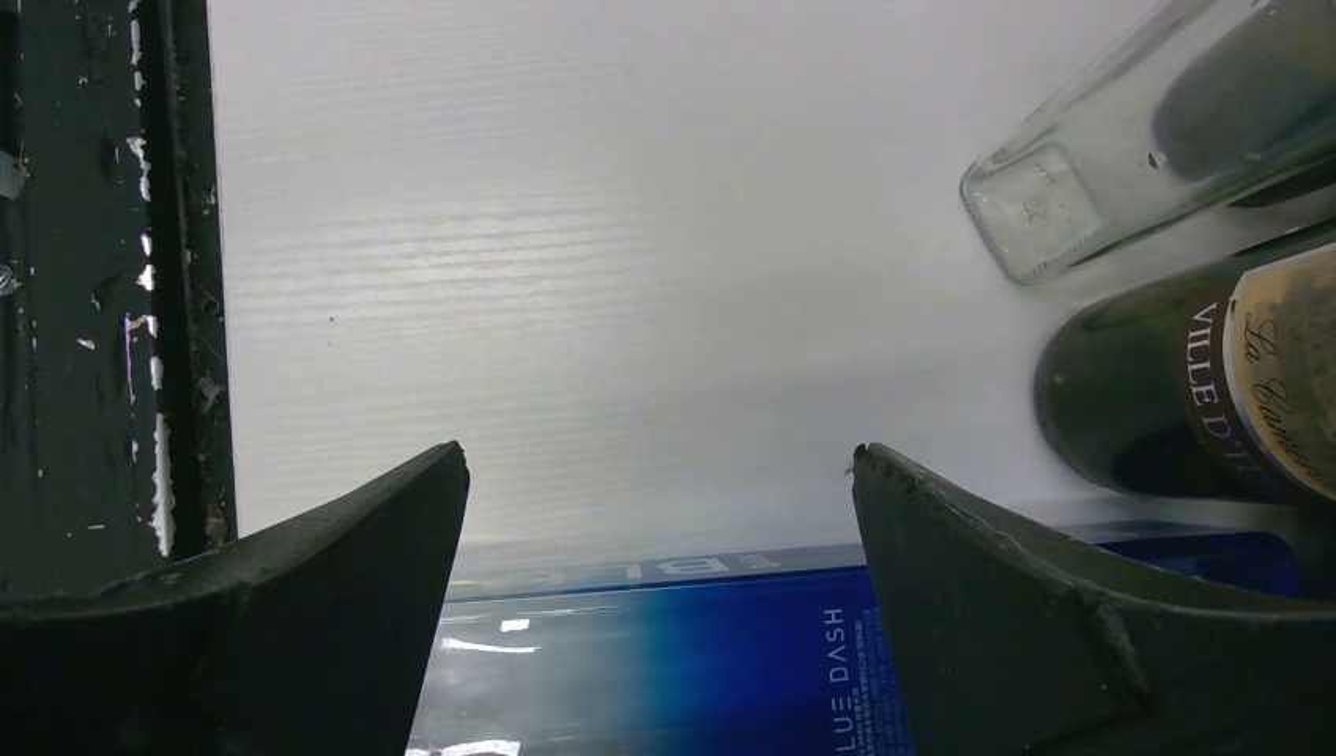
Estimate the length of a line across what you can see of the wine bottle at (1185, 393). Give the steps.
Actual size ≈ 6.7 cm
Edges: (1185, 273), (1185, 496)
Apparent size = 496 - 273 = 223 px
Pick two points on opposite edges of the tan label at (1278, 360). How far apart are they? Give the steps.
Actual size ≈ 5.0 cm
Edges: (1278, 262), (1278, 468)
Apparent size = 468 - 262 = 206 px
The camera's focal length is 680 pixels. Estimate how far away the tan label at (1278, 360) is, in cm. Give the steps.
Distance from the camera = focal length · actual size / apparent size = 680 · 5.0 / 206 = 16.5 cm
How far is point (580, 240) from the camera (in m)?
0.25
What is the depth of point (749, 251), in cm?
25.7
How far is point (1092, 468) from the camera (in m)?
0.24
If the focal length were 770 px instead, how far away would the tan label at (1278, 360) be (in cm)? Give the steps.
Distance from the camera = focal length · actual size / apparent size = 770 · 5.0 / 206 = 18.7 cm
